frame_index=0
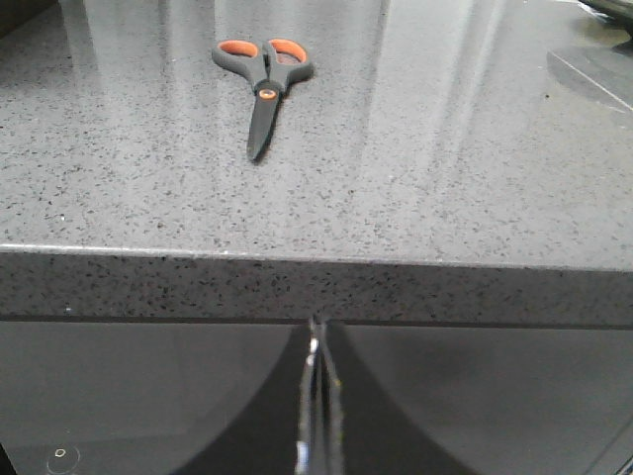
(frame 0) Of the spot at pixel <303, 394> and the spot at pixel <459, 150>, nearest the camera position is the spot at pixel <303, 394>.
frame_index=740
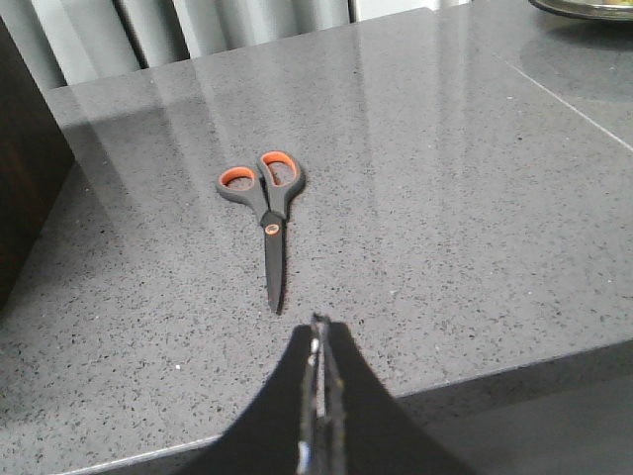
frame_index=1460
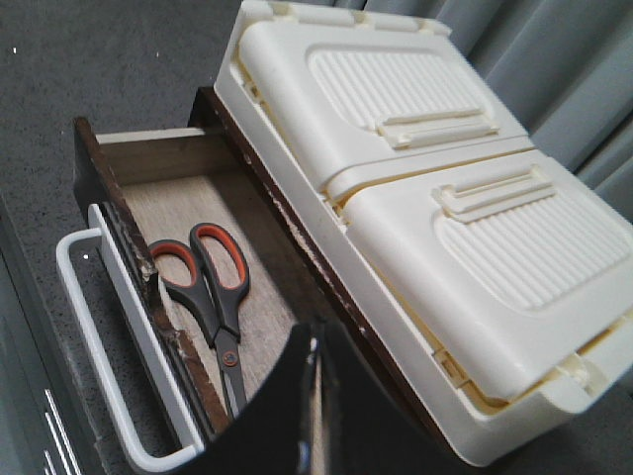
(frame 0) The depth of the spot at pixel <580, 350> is 254mm.
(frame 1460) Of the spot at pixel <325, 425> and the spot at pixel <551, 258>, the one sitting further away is the spot at pixel <551, 258>.
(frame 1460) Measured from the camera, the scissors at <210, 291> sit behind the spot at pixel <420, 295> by 105mm.
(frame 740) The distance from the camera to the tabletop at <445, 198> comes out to 385mm.
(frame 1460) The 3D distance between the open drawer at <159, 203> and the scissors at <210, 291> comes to 91mm.
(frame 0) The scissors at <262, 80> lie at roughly 346mm from the camera.
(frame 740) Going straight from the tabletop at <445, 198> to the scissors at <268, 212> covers 143mm.
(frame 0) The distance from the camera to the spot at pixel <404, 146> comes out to 306mm.
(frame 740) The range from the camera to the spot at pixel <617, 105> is 454mm.
